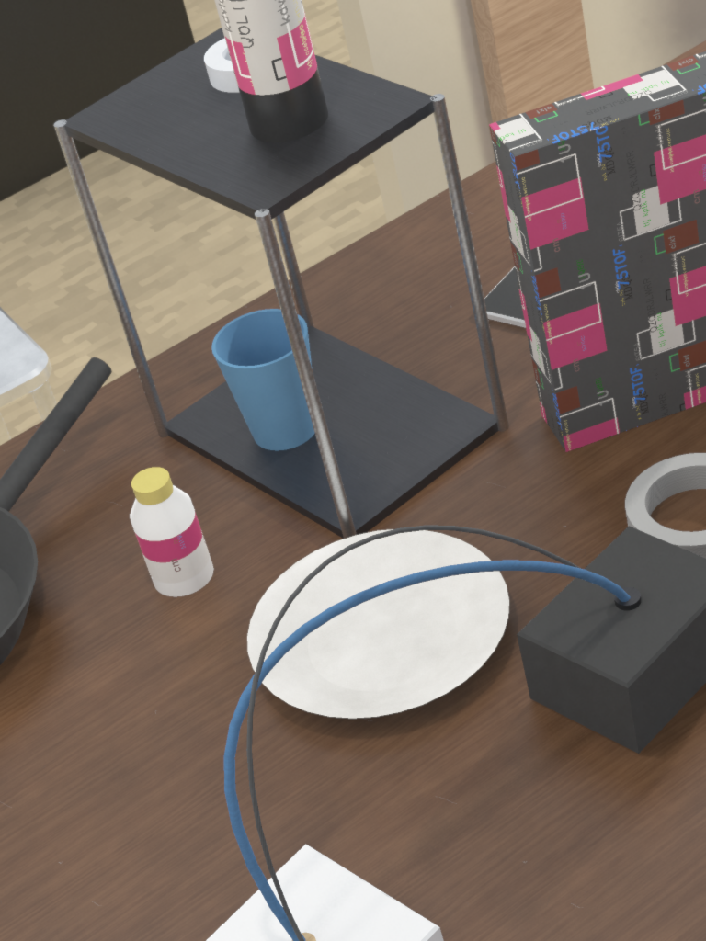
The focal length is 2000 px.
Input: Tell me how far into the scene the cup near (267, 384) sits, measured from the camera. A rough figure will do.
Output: Somewhere near 163cm.
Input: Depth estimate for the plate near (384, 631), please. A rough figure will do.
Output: Estimated at 150cm.
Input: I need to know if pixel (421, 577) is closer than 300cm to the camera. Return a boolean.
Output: true
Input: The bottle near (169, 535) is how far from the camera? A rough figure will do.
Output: I'd say 155cm.
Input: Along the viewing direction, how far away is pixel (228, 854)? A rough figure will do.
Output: It's roughly 137cm from the lens.
